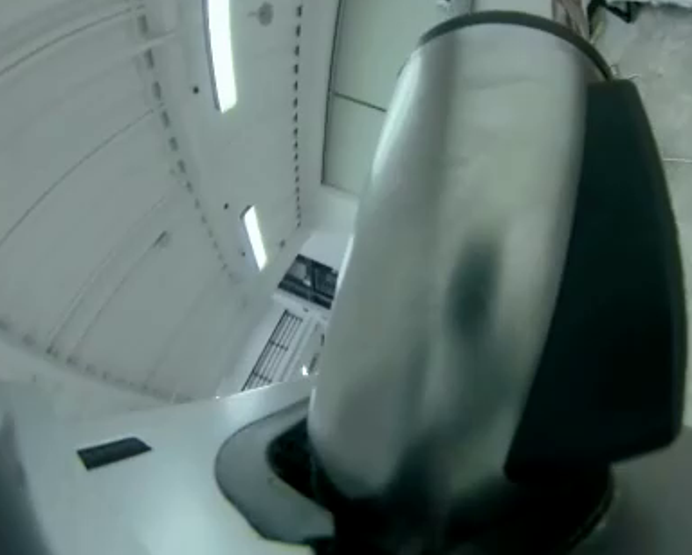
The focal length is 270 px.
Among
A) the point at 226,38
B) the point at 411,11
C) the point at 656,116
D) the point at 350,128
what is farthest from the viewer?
the point at 350,128

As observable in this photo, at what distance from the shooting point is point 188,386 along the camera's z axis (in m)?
3.688

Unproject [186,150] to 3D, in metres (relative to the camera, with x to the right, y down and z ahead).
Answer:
(-1.438, -1.043, 2.172)

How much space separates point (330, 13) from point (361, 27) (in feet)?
1.265

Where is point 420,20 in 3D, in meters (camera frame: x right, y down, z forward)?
(0.637, -2.656, 2.041)

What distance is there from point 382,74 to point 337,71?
619mm

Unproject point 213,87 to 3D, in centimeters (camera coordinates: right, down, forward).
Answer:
(-102.0, -130.2, 167.1)

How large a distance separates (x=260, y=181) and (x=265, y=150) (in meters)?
0.403

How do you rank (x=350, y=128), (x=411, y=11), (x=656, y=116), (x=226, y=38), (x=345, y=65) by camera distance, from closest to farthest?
1. (x=656, y=116)
2. (x=226, y=38)
3. (x=411, y=11)
4. (x=345, y=65)
5. (x=350, y=128)

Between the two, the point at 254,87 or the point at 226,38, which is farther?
the point at 254,87

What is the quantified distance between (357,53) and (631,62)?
9.330ft

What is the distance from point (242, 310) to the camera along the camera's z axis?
4.488m

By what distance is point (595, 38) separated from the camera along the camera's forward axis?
3.584 ft

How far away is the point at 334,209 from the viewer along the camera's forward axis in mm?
4754

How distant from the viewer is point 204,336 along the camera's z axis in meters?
3.742

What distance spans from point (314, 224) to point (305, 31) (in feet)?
10.946

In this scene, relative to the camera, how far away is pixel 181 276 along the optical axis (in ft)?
9.565

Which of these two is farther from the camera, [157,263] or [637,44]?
[157,263]

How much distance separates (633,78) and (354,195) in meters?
3.950

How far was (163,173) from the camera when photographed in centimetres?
213.4

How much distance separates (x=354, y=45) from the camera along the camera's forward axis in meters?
2.573

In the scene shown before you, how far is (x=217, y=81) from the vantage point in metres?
1.629

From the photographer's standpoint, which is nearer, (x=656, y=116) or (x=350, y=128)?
(x=656, y=116)
